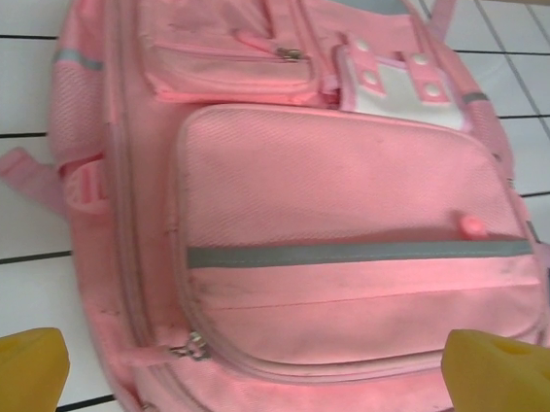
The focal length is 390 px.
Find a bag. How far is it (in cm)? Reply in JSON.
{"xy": [292, 205], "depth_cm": 20.6}
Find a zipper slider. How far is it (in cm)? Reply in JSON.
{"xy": [196, 348], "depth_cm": 16.2}
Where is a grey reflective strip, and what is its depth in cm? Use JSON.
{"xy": [200, 257], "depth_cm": 17.4}
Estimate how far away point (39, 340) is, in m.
0.084
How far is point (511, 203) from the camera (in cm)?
25.1
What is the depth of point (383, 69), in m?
0.292
